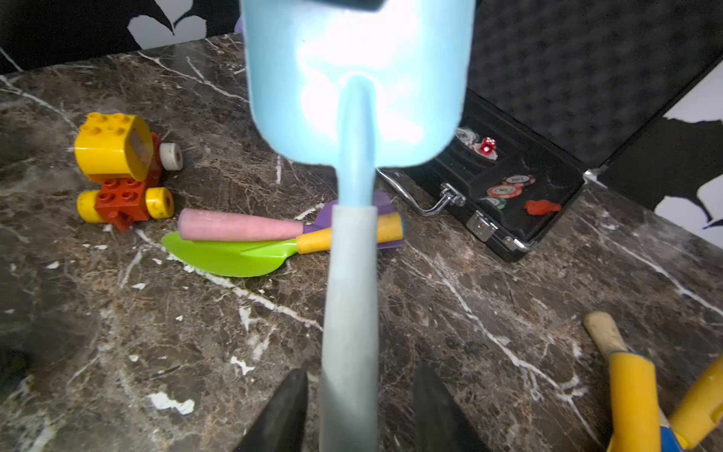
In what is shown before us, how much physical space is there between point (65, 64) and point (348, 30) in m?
0.505

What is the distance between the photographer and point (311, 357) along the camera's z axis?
200 millimetres

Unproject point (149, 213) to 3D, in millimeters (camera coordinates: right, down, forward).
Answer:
(-191, -17, 232)

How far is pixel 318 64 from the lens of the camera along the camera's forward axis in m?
0.111

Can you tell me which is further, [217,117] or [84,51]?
[84,51]

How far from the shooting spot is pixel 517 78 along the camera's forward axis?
15.60 inches

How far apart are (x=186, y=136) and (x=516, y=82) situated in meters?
0.484

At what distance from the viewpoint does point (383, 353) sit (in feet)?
0.693

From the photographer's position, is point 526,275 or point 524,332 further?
point 526,275

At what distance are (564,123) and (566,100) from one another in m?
0.029

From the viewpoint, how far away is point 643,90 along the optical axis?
0.309m

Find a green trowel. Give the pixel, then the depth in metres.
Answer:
(231, 256), 0.227 metres

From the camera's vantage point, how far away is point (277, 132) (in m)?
0.120

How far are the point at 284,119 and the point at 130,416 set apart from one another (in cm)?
19.9

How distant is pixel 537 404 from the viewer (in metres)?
0.209

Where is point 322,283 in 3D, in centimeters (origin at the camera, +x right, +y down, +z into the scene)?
(-3.4, 4.5, 23.8)

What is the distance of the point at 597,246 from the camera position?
33.4 centimetres

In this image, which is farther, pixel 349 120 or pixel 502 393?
pixel 502 393

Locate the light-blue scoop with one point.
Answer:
(355, 86)
